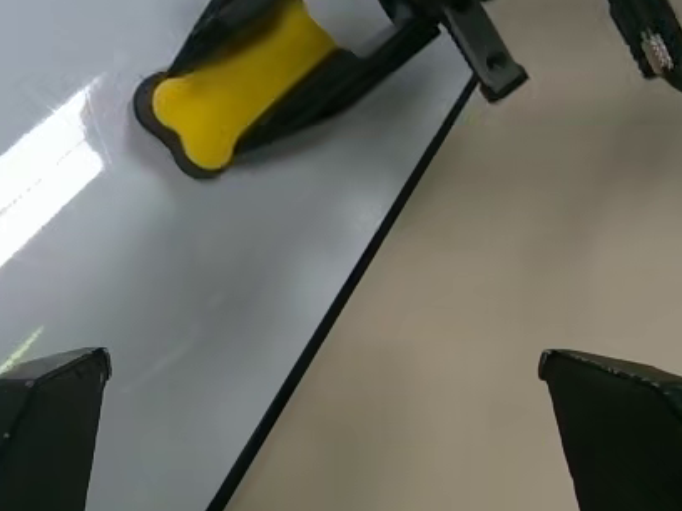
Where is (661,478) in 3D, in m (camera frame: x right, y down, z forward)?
(0.036, 0.025, 0.076)

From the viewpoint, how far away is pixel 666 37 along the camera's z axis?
0.631ft

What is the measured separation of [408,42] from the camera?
0.705 ft

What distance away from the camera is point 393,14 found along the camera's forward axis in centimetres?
21.5

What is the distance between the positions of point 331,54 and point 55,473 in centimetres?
16.6

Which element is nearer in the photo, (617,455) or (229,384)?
(617,455)

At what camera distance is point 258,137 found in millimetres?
204

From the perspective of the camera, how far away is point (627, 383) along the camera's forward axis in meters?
0.086

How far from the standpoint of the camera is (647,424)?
0.080 metres

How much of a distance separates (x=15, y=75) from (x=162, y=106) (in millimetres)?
42

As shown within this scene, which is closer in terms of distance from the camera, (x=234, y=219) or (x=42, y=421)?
(x=42, y=421)

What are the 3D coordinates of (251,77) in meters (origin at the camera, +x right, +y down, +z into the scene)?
(-0.027, -0.053, 0.200)

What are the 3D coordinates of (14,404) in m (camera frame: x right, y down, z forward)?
(-0.036, 0.016, 0.068)

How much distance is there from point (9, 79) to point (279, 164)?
0.288 ft

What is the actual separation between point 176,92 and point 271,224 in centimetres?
5.4

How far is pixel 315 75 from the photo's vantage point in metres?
0.209

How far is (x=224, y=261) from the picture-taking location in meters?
0.207

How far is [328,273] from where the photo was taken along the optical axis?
0.748 feet

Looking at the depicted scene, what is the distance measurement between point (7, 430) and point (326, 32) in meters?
0.184

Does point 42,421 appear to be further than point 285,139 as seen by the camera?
No

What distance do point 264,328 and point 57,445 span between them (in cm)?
13.4
